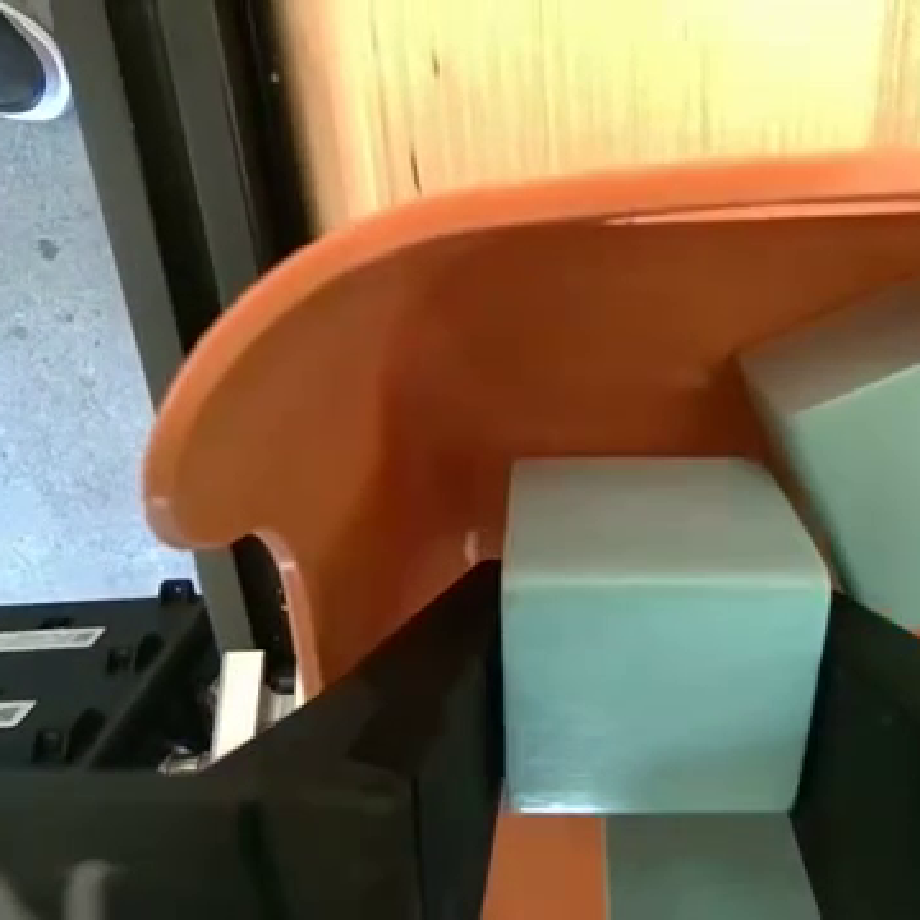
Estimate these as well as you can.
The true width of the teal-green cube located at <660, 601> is 3 cm.
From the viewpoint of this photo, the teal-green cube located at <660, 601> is 8 cm away.
